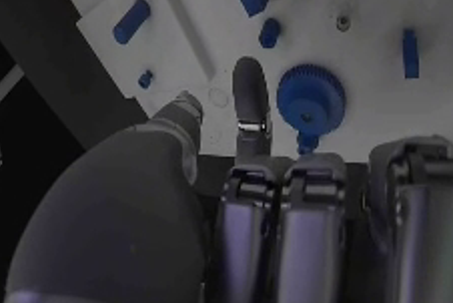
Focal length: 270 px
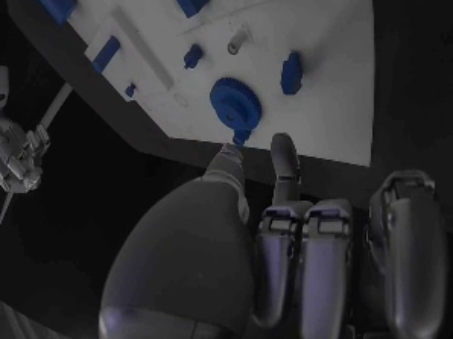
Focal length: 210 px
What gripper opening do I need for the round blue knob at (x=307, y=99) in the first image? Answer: 5.7cm.
